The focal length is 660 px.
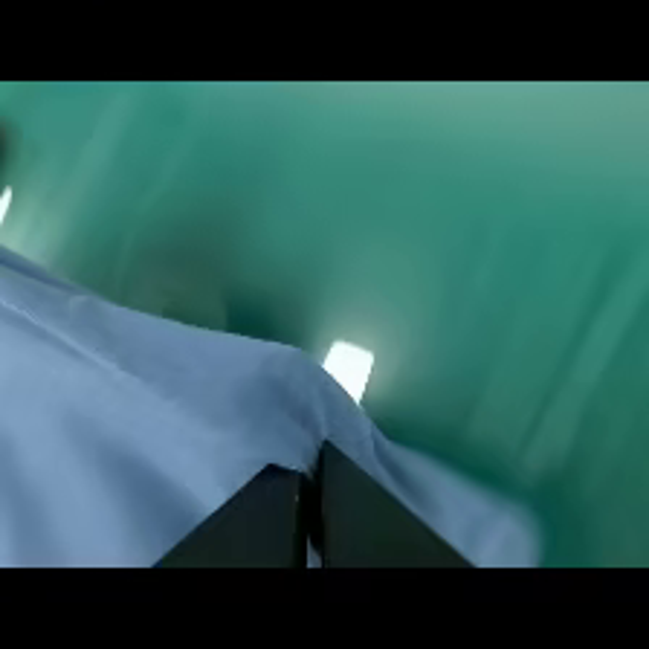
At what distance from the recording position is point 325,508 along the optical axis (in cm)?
12.9

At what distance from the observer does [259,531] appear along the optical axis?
0.12 m

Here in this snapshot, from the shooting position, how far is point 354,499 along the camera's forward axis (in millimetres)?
130

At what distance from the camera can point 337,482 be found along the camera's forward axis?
5.52 inches

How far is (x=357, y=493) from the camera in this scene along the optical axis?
0.436 ft

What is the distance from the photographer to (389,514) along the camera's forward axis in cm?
12.3

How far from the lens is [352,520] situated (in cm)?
12.2

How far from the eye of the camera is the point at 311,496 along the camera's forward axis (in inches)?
5.46

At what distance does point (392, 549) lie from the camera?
0.11 meters
